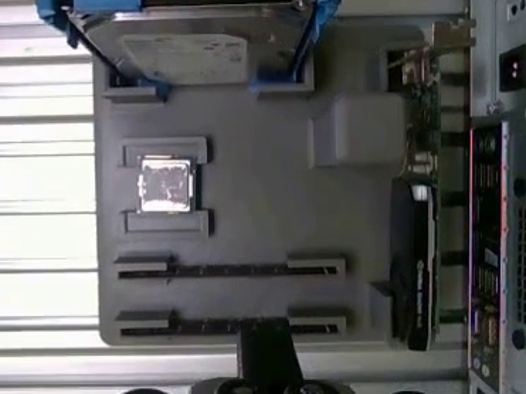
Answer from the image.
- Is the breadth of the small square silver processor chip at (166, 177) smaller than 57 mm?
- yes
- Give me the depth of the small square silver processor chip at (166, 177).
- ~35.3 cm
